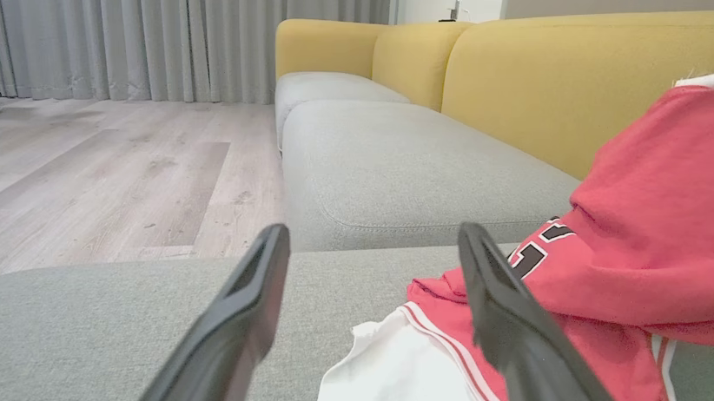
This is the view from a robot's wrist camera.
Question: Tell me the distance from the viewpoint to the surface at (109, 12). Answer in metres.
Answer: 3.17

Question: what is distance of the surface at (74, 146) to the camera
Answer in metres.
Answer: 2.11

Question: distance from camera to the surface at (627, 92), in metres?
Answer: 0.78

